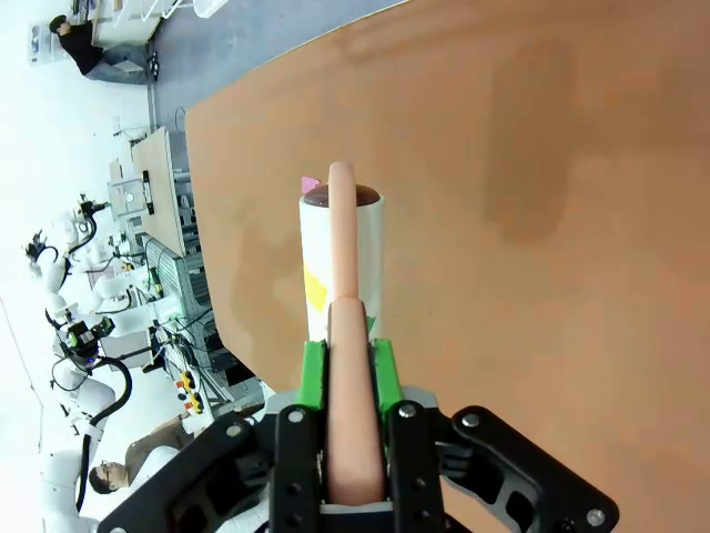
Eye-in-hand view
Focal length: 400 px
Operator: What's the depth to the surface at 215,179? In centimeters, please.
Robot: 79.9 centimeters
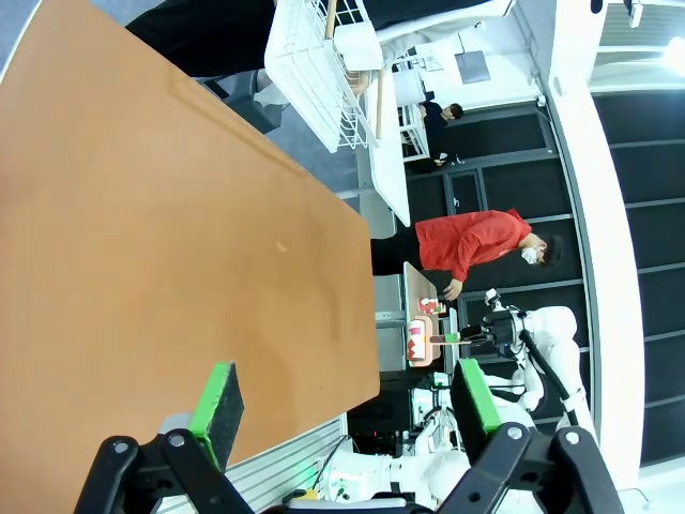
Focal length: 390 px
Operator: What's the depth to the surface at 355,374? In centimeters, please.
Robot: 102.9 centimeters
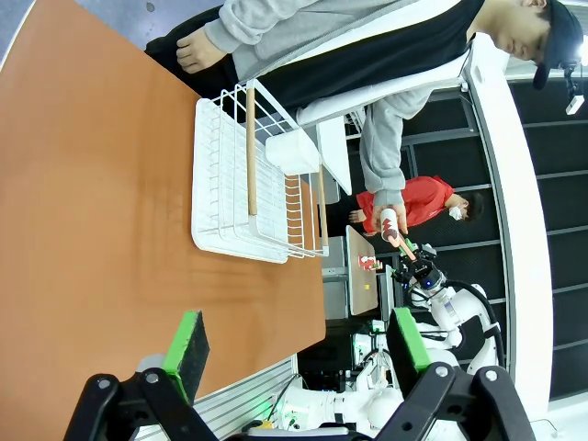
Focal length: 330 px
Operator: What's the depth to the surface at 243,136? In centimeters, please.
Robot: 80.4 centimeters
